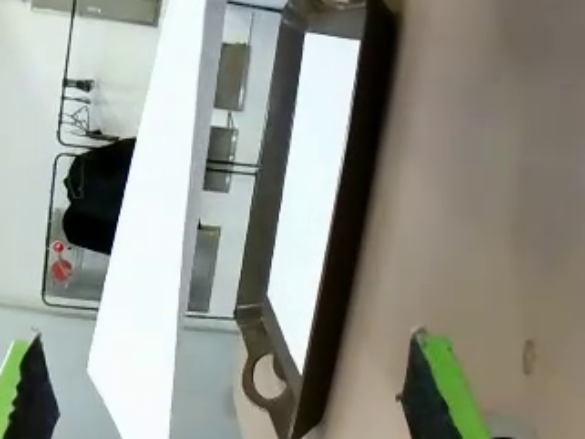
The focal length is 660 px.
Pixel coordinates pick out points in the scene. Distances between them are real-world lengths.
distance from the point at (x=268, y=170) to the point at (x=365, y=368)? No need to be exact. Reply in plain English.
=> That's roughly 320 mm.
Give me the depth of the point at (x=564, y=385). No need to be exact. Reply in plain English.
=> It's roughly 251 mm from the lens.
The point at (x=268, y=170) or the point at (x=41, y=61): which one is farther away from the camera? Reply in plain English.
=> It would be the point at (x=41, y=61).
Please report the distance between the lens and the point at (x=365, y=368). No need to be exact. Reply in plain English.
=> It's about 461 mm away.
